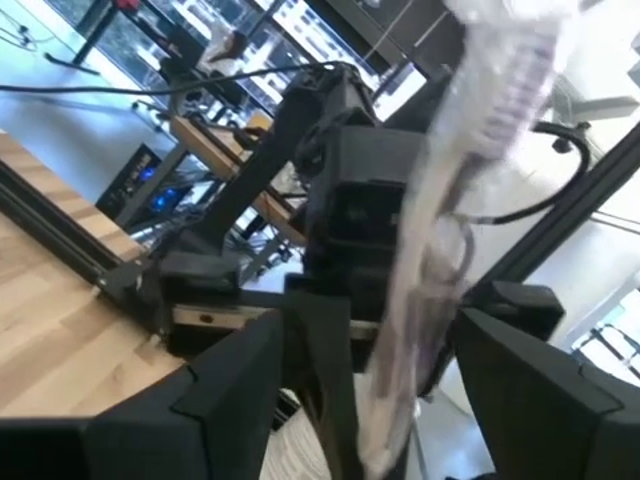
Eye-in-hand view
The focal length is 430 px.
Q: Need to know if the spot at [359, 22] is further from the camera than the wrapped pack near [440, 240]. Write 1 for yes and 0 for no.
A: 1
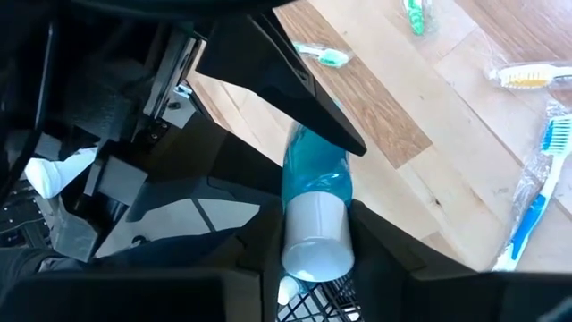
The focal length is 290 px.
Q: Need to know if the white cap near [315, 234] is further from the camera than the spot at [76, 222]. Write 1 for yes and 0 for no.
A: 0
